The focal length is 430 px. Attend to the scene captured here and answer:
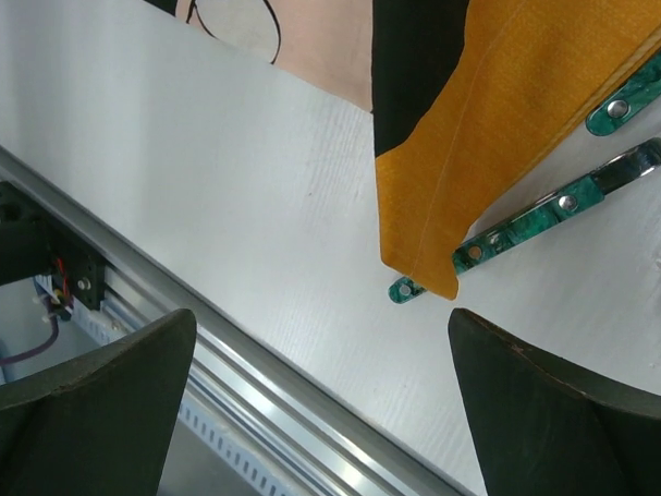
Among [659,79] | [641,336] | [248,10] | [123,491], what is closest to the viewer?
[123,491]

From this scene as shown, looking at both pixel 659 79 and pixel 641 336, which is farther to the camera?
pixel 641 336

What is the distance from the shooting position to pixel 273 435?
346 millimetres

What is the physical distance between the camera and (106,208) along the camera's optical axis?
0.394m

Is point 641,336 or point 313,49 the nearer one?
point 641,336

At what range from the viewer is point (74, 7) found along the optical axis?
33.5 cm

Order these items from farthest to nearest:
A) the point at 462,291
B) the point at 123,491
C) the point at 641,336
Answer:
the point at 462,291
the point at 641,336
the point at 123,491

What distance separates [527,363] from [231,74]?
0.792 ft

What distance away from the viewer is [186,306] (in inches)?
14.42

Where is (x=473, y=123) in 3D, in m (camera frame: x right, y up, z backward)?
(0.064, 0.056, -0.191)

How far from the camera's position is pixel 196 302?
35.8 cm

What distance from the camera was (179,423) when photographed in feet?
1.398

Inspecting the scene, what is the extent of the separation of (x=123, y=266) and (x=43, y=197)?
0.478 ft

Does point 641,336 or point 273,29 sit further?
point 273,29

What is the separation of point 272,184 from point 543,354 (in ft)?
0.672

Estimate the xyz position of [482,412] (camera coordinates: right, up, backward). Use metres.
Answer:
(0.043, -0.046, -0.118)

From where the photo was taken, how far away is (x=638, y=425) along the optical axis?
6.0 cm

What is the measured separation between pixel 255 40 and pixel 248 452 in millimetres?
325

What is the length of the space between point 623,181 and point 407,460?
0.688ft

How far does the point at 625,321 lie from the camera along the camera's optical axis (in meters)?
0.183

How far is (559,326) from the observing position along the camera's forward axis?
0.199 metres

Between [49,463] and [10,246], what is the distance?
445 mm

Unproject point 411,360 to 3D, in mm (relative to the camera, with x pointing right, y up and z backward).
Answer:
(48, -67, -252)
